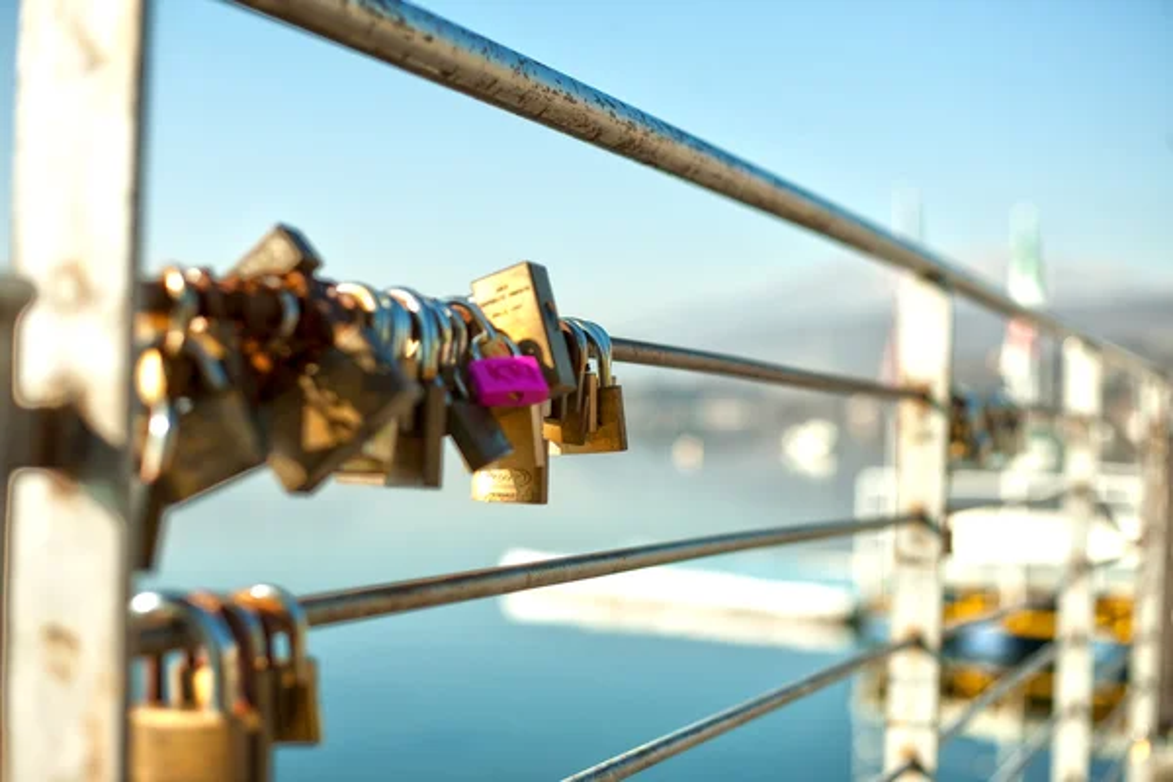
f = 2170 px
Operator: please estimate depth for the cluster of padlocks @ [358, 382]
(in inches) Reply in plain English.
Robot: Its depth is about 36.3 inches.
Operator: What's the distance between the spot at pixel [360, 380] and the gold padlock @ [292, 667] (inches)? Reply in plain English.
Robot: Looks like 5.0 inches.
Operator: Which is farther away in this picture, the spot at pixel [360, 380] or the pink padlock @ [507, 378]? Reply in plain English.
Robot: I think the pink padlock @ [507, 378].
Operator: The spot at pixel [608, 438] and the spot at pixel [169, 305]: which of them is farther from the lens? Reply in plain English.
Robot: I think the spot at pixel [608, 438].
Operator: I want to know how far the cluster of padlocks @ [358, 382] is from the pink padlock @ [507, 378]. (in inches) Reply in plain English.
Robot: About 6.4 inches apart.
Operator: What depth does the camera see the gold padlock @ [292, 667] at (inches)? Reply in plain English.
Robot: The camera is 34.8 inches from the gold padlock @ [292, 667].
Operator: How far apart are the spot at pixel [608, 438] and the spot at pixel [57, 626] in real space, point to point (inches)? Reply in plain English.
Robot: roughly 17.6 inches
